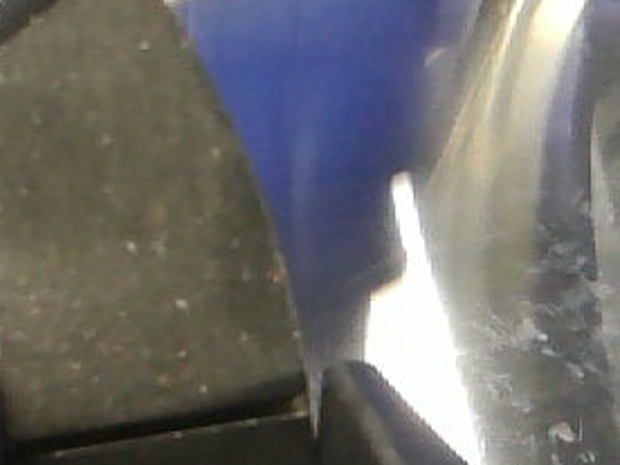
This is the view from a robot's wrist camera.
Along the camera's viewing axis, point x=326, y=73 is 0.644 metres out.
Judging by eye, point x=257, y=365 is 0.110 metres from the camera.
Point x=124, y=353 and point x=502, y=178 are 0.519 metres apart.
The camera sees point x=124, y=353 at a depth of 0.108 metres.
The distance of point x=326, y=73 from point x=522, y=259 is about 0.160 metres.
The z-distance from the camera to point x=212, y=425 is 0.109 metres.
Point x=524, y=439 and point x=212, y=425 are 0.394 metres apart.
Point x=524, y=439 appears at a camera distance of 0.485 metres.
